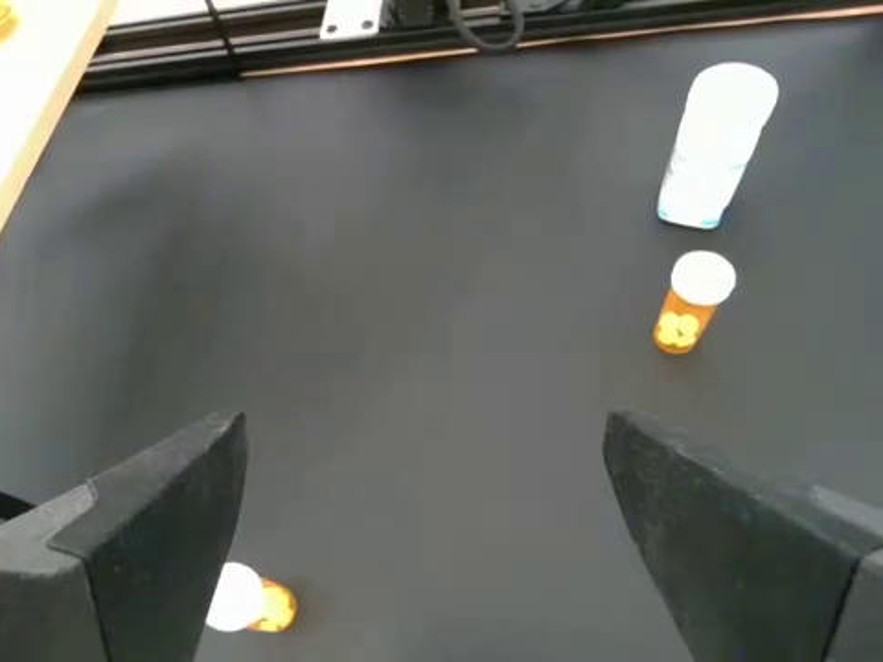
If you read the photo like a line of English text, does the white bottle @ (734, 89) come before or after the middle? After.
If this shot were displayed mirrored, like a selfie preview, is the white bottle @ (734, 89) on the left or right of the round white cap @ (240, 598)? Left.
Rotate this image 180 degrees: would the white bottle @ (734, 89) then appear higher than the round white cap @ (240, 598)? No.
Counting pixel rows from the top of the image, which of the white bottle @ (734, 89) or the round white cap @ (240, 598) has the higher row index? The round white cap.
